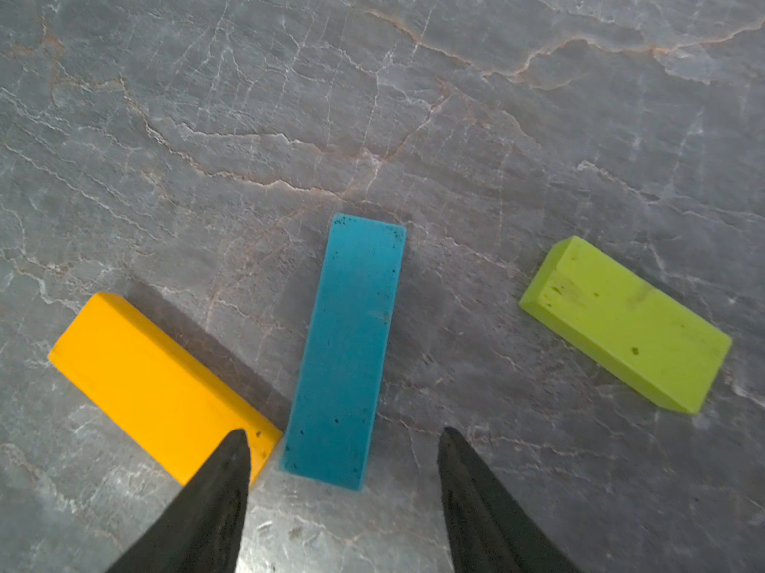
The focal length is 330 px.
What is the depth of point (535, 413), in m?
0.125
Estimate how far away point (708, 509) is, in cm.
11.6
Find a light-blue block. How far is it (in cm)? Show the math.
Location: (344, 355)
Endpoints: (306, 343), (384, 358)
Apparent span = sqrt((384 - 306)^2 + (358 - 343)^2) = 79 px
Physical span ≈ 2.9 cm
Distance from the camera = focal length * physical span / apparent span = 330 * 2.9 / 79 = 12.1 cm
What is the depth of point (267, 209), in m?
0.150
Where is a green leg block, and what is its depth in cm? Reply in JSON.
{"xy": [628, 326], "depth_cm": 11.6}
